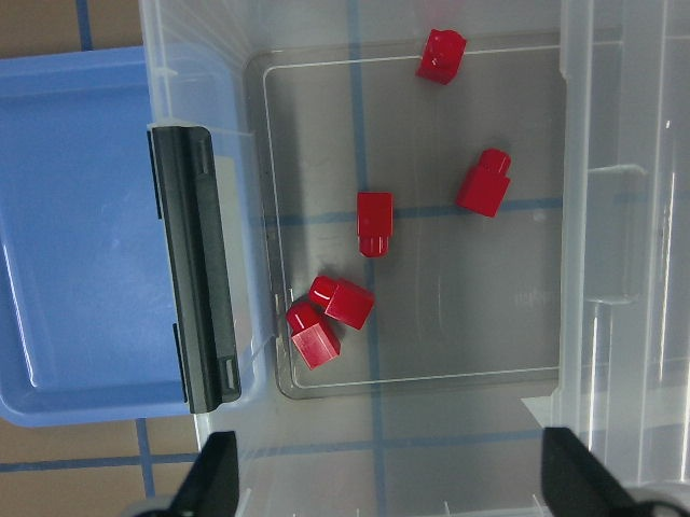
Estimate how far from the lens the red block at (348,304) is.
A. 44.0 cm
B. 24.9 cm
A. 44.0 cm
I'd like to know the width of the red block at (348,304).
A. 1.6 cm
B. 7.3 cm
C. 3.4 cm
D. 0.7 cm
C. 3.4 cm
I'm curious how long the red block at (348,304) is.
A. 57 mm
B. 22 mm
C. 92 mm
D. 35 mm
A. 57 mm
